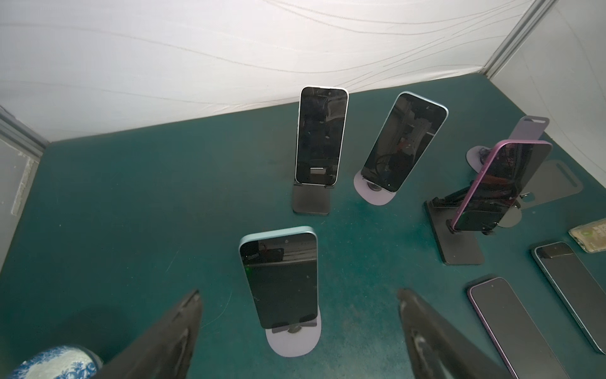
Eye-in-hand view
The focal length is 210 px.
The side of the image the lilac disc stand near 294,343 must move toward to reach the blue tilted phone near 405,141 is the right.
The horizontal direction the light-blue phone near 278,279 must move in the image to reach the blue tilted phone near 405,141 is right.
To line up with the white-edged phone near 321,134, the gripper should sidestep right.
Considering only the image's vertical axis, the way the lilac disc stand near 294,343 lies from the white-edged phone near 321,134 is down.
